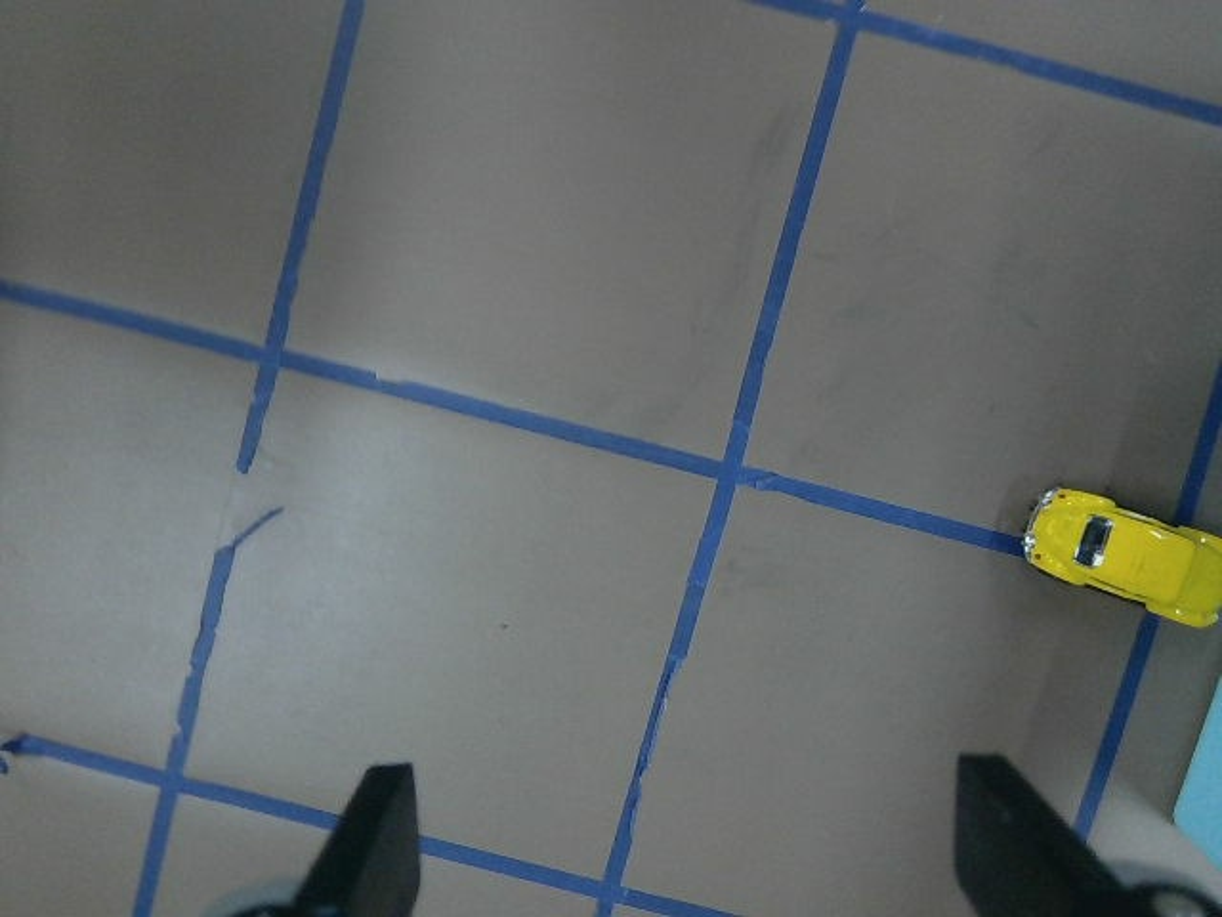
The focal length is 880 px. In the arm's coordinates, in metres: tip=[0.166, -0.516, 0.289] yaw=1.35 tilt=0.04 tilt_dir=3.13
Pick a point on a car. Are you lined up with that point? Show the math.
Car: at (1089, 543)
Where the gripper would land: (645, 536)
Gap right in the image ≈ 0.222 m
Gap up in the image ≈ -0.003 m
Image right, in the arm's axes = (cos(yaw), sin(yaw)) = (cos(1.35), sin(1.35)) = (0.219, 0.976)
Image up, in the arm's axes = (-sin(yaw), cos(yaw)) = (-0.976, 0.219)
Move = gap right × image right + gap up × image up = 0.222 × (0.219, 0.976) + (-0.003) × (-0.976, 0.219) = (0.052, 0.216) m
Target = tip + move = (0.166, -0.516) + (0.052, 0.216) = (0.218, -0.300) m
Distance to move = √(0.052² + 0.216²) = 0.222 m
Lined up (within 0.02 m)? 0.222 ≥ 0.02, so no
